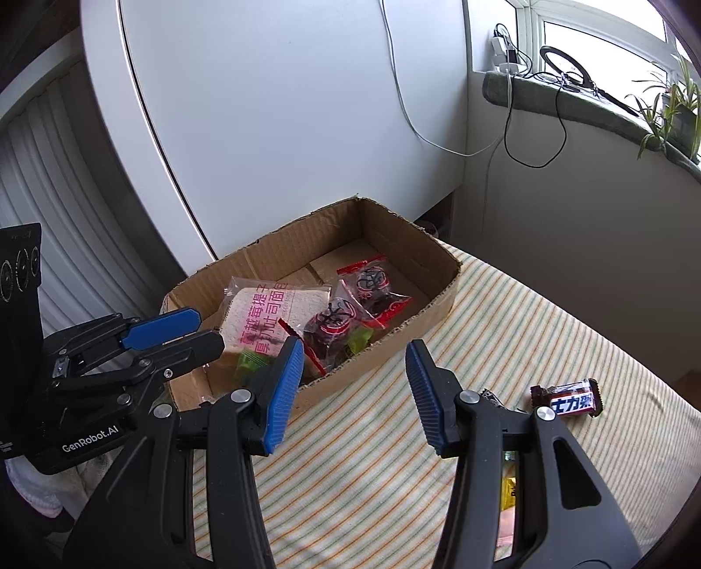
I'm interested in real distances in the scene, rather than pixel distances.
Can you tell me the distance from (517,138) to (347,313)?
558 millimetres

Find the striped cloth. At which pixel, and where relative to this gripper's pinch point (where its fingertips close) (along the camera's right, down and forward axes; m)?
(504,332), offset (0.147, 0.017, 0.099)

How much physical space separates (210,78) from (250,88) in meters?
0.048

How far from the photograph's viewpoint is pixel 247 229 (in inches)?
12.06

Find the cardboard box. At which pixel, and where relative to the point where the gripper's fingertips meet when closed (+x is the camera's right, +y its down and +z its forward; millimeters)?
[443, 301], offset (72, -17, 79)

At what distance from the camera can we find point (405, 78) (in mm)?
346

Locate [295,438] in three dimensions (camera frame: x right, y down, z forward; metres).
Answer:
(-0.046, 0.132, 0.189)

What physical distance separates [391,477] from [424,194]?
52.6cm

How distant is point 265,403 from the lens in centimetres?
7.1

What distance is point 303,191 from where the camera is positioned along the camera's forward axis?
13.34 inches

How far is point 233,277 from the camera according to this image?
257 millimetres

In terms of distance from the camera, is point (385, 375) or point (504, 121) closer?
point (385, 375)

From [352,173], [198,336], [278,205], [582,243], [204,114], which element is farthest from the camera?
[582,243]

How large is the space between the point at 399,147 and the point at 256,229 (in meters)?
0.281

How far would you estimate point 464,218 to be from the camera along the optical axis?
71.1 centimetres

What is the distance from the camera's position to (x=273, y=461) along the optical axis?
0.176 meters

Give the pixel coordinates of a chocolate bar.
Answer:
[570,399]

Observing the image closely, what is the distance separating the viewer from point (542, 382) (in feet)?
0.610

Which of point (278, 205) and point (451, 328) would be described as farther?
point (278, 205)

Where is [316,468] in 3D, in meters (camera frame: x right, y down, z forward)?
(-0.027, 0.148, 0.170)
